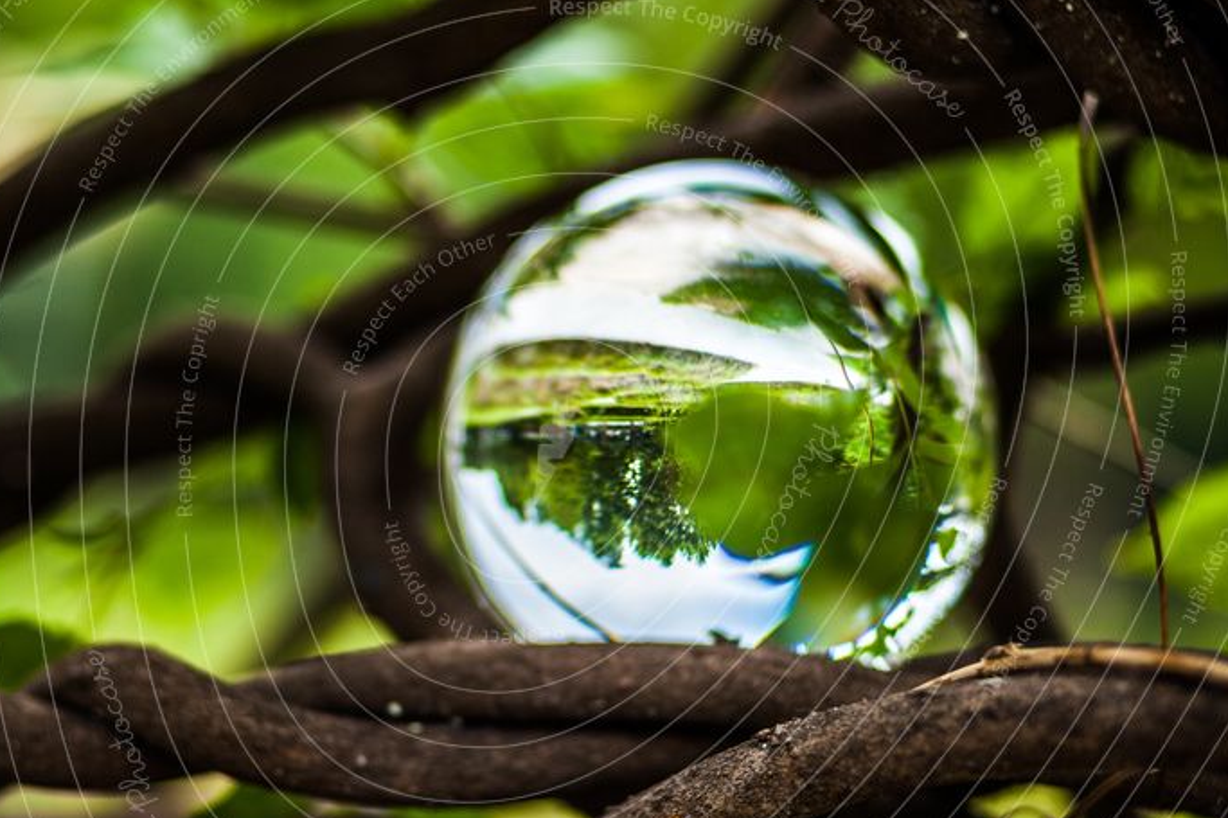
I'd like to know the width of the glass sphere.
[1] 79 mm
[2] 38 mm
[3] 162 mm
1

how long the dry stick at pixel <1121, 365> in real life
[1] 86 mm
[2] 131 mm
1

How far back from the lens is the green leaf at pixel <6, 653>?
[1] 340 mm
[2] 214 mm
1

